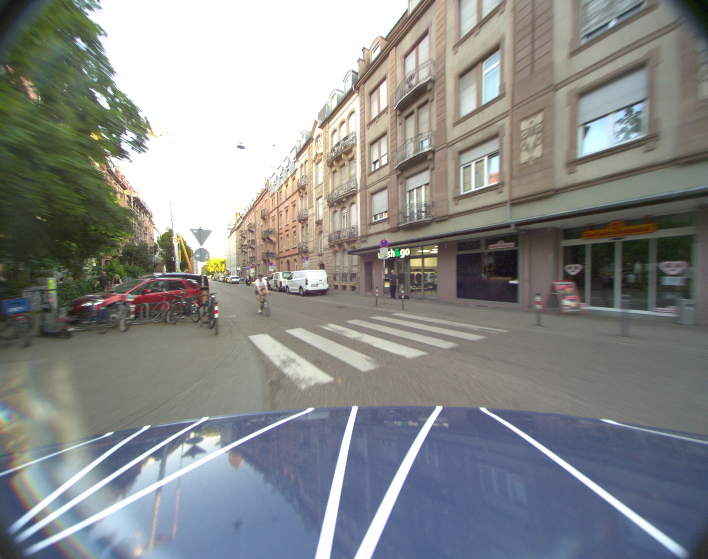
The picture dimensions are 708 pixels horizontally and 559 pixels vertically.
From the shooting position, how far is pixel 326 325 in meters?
8.46

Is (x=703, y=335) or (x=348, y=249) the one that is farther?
(x=348, y=249)

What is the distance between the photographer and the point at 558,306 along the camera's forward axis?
803 centimetres

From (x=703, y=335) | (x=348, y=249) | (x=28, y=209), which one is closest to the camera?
(x=28, y=209)

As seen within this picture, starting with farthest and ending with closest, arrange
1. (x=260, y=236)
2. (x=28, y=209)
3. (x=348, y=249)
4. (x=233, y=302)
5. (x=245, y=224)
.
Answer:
(x=245, y=224)
(x=260, y=236)
(x=348, y=249)
(x=233, y=302)
(x=28, y=209)

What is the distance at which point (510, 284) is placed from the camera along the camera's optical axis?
9572mm

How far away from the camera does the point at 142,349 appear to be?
19.2ft

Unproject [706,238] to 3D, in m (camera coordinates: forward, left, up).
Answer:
(5.88, -8.39, 0.97)

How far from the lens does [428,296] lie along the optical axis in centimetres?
1338

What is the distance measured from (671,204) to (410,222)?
917 centimetres

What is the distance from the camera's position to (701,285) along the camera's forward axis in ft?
19.6

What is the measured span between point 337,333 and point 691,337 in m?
8.32

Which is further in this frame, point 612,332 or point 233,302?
point 233,302

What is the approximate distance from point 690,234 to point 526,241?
3.61m

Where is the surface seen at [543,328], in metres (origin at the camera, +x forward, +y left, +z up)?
(6.85, -5.25, -1.35)

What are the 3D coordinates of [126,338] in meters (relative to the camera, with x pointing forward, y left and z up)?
(6.75, 6.14, -1.61)

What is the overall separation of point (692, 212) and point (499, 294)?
5.14 metres

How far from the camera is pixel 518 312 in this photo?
9250 mm

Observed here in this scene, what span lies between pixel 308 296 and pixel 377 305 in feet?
25.8

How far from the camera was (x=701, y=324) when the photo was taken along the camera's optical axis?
597cm

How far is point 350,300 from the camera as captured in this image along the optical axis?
1546 cm

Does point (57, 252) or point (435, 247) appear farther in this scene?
point (435, 247)

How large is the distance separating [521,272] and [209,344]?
34.7 ft
